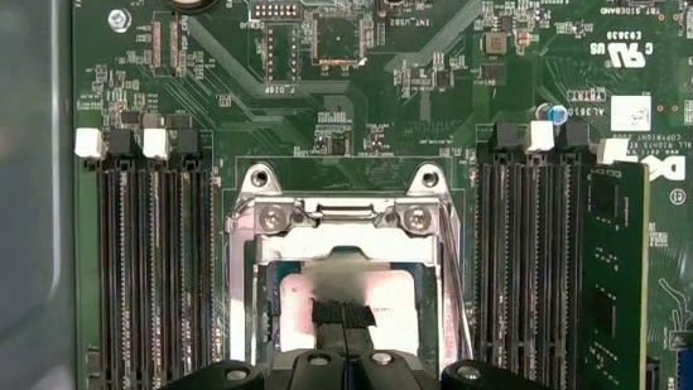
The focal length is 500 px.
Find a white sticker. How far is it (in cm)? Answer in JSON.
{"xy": [631, 110], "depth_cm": 16.4}
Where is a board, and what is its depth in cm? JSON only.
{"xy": [322, 81], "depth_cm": 16.6}
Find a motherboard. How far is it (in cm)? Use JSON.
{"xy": [412, 81], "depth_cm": 16.6}
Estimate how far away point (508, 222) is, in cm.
16.5
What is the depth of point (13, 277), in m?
0.139
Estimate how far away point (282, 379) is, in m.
0.110
